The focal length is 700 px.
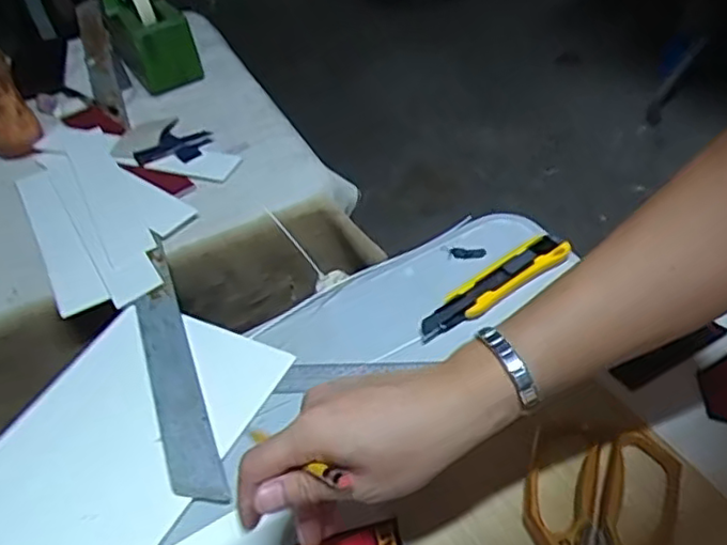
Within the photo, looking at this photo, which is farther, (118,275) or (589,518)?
(118,275)

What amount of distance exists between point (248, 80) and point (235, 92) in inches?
1.20

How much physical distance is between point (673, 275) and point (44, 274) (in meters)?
0.595

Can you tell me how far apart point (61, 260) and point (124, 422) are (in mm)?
226

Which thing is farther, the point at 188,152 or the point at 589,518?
the point at 188,152

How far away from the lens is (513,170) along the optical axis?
6.218 ft

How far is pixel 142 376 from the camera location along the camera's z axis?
1.947ft

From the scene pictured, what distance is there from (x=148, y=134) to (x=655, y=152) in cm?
162.4

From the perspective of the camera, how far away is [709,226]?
353mm

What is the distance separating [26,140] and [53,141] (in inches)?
1.28

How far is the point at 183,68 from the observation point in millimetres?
969

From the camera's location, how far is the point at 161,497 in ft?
1.721

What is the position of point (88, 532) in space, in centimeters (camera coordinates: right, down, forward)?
(-20.0, 18.9, 51.6)

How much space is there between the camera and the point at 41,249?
2.391 feet

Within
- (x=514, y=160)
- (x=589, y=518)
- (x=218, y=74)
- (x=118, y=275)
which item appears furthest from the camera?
(x=514, y=160)

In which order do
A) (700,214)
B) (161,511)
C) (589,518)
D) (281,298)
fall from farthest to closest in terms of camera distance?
1. (281,298)
2. (161,511)
3. (589,518)
4. (700,214)

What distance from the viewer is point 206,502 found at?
0.512 metres

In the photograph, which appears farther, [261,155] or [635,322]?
[261,155]

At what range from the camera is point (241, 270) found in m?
0.759

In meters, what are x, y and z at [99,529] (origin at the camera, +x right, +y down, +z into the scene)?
(-0.192, 0.188, 0.518)

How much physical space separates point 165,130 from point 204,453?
18.92 inches

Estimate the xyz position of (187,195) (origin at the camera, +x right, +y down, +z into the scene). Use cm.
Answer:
(-19.4, -8.6, 77.9)

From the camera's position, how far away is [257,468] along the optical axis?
1.219 ft
